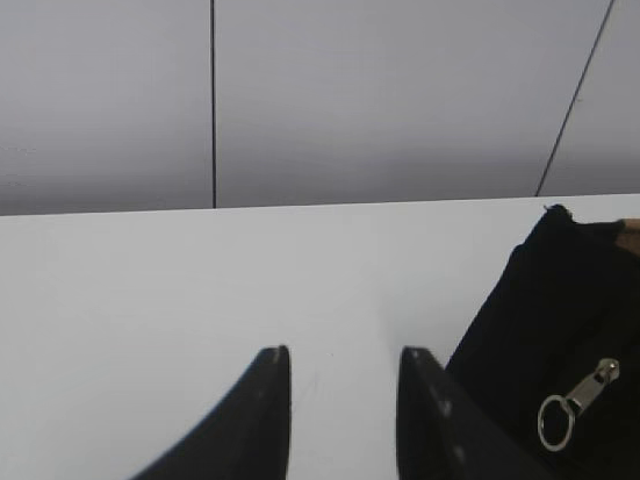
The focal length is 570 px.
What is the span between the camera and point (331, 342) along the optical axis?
397mm

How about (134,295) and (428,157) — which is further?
(428,157)

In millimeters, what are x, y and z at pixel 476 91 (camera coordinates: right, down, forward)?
(168, -159, 605)

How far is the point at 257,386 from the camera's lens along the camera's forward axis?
0.097m

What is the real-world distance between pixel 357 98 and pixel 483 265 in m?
0.224

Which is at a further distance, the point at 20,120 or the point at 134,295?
the point at 20,120

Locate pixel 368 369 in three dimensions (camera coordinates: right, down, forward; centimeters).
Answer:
(3.3, 8.7, 38.3)

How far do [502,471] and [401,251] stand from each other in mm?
424

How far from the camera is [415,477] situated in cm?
10.0

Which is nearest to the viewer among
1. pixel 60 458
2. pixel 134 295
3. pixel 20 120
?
pixel 60 458

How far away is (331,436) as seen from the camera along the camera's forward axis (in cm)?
33.8

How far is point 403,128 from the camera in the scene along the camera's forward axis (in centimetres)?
62.1

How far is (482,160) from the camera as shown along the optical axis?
660mm

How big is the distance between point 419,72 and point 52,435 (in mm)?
459

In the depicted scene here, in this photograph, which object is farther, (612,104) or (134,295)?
(612,104)

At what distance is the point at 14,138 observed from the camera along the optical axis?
21.21 inches

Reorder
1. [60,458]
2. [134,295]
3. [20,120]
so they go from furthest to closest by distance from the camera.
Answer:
1. [20,120]
2. [134,295]
3. [60,458]

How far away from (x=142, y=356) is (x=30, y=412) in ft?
0.221

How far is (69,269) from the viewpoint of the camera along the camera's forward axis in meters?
0.434

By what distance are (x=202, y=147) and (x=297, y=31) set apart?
148 millimetres

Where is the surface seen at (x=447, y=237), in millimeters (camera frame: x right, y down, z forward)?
(117, -2, 516)

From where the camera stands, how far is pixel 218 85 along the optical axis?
55.4 centimetres

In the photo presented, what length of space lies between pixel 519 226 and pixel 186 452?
510 mm
